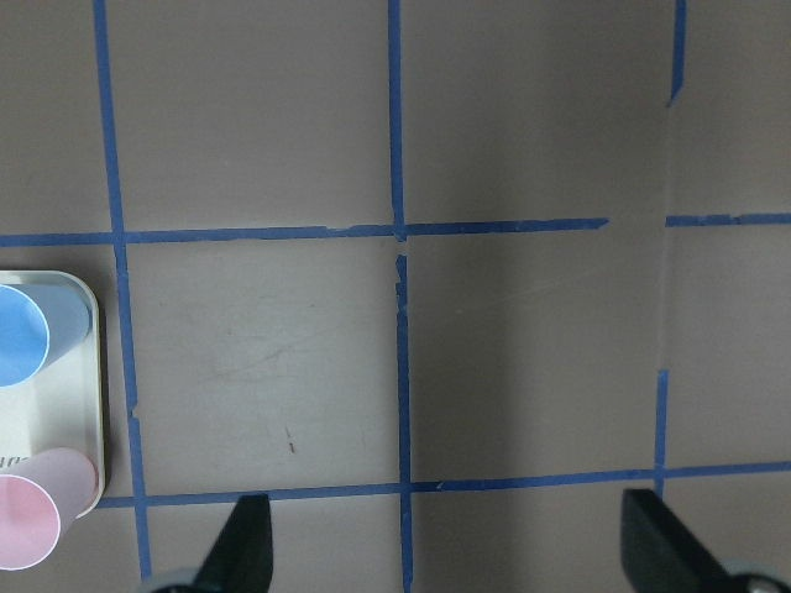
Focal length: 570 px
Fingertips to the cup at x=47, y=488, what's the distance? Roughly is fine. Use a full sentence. Measured from the fingertips, the cup at x=47, y=488 is 16 in away.
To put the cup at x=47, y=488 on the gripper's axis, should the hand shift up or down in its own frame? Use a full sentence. In the tool frame, the vertical direction toward the cup at x=47, y=488 is down.
